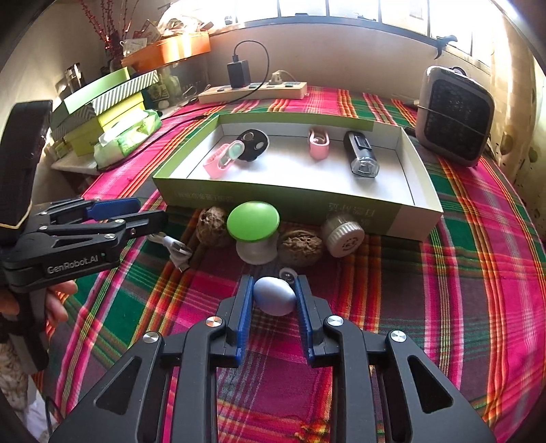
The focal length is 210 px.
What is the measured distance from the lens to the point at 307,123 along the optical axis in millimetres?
232

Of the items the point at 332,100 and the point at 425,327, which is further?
the point at 332,100

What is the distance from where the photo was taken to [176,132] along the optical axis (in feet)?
1.040

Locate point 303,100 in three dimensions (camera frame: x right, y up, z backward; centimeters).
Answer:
(6.5, 26.3, -37.0)

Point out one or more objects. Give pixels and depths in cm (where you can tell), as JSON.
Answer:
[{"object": "open shallow box", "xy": [273, 200], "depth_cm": 14.8}, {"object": "power strip", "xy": [277, 92], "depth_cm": 37.2}, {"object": "grey fan heater", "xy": [456, 115]}, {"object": "green mushroom-shaped lamp", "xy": [253, 219], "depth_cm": 13.0}, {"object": "tissue pack", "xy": [127, 136], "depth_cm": 27.4}, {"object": "white ribbed cap", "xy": [342, 238], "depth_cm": 12.3}]

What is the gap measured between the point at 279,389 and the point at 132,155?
385mm

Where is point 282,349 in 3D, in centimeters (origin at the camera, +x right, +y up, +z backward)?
(0.6, -7.0, -10.7)

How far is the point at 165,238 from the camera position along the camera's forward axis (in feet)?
0.480

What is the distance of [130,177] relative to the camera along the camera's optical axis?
246mm

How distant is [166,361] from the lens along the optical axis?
0.200ft

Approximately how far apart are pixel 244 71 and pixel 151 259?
0.444 m

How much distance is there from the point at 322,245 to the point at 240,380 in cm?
9.6

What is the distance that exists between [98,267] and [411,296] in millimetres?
195

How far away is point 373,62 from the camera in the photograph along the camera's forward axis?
1.227ft

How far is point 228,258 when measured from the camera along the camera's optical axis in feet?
0.490

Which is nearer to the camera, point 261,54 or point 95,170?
point 95,170

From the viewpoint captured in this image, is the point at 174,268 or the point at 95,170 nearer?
the point at 174,268

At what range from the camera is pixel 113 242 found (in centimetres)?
9.3
